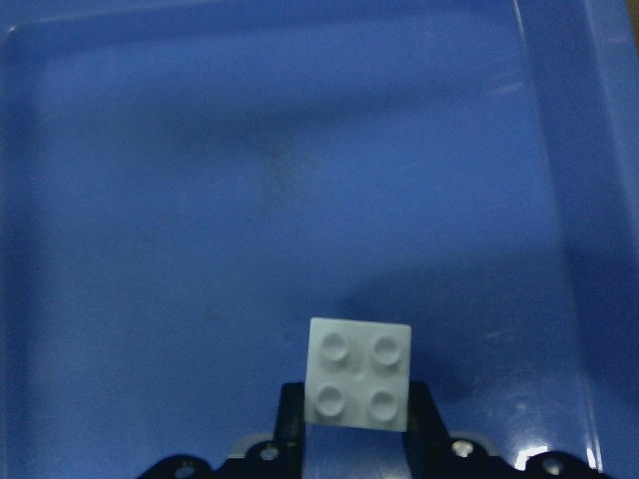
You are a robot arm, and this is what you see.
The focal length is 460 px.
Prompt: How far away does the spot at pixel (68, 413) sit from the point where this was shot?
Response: approximately 17.0 centimetres

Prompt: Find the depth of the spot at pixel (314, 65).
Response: approximately 18.8 centimetres

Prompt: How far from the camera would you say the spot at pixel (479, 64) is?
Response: approximately 18.7 centimetres

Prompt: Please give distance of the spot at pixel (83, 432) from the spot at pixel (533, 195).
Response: approximately 19.2 centimetres

